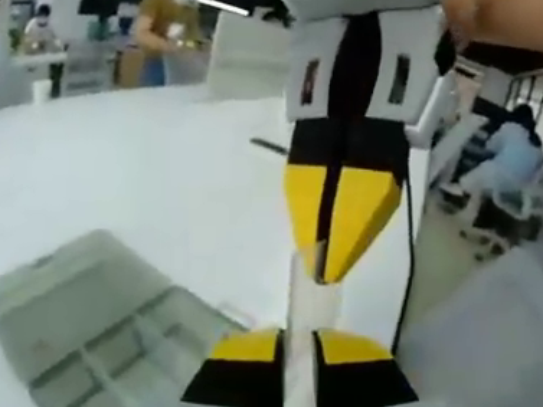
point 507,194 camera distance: 198.7cm.
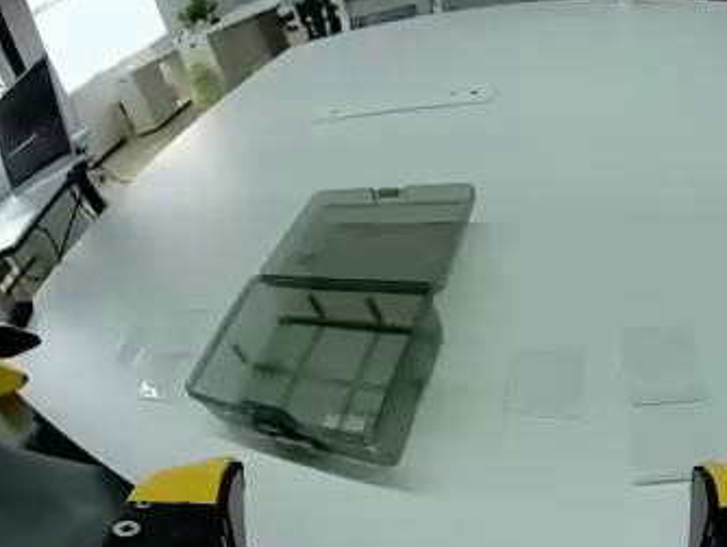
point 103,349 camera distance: 48.1cm.
